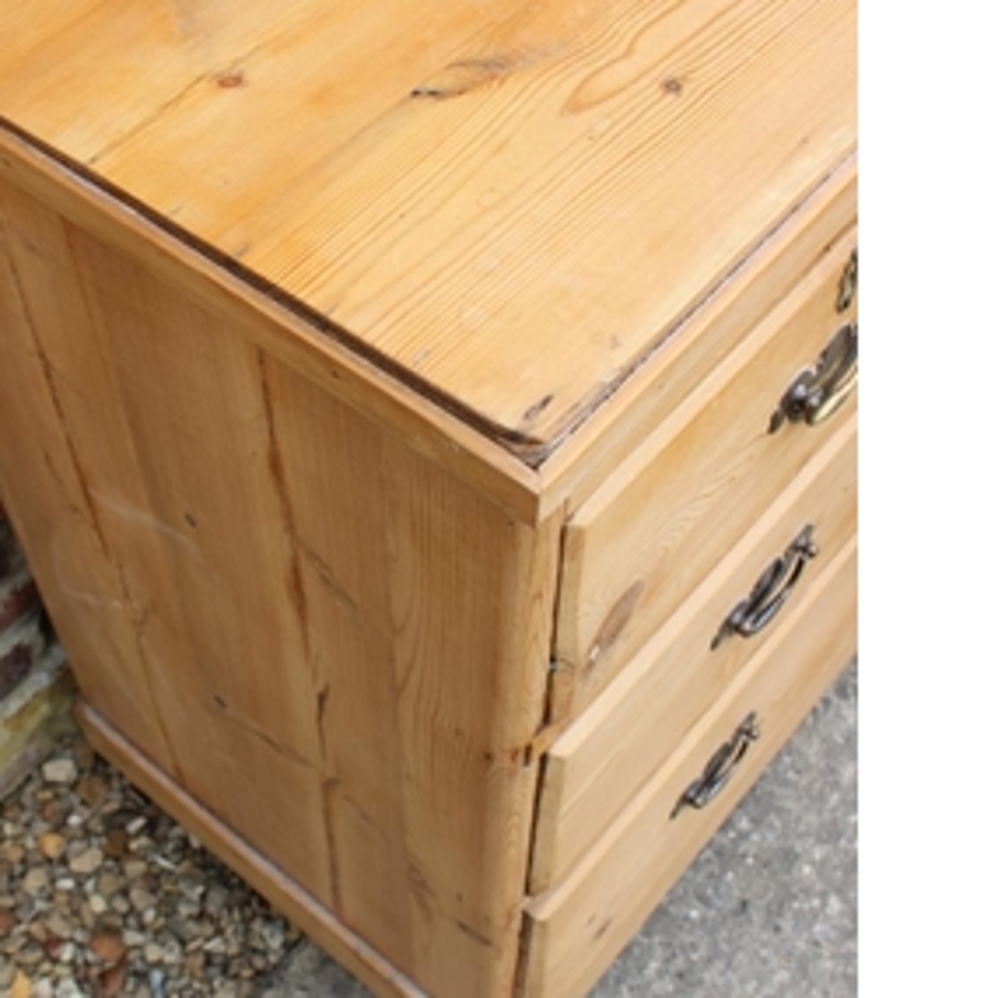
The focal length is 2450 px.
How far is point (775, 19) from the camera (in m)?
1.384
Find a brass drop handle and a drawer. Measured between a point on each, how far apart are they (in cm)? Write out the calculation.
Brass drop handle: pixel (768, 590), depth ≈ 167.5 cm
Drawer: pixel (670, 807), depth ≈ 180.7 cm
Offset across the image ≈ 17.0 cm
Depth offset = 180.7 - 167.5 = 13.2 cm
Total distance = √(offset across the image² + depth offset²) = √(17.0² + 13.2²) = 21.5 cm
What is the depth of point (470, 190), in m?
1.317
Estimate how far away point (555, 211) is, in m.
1.307
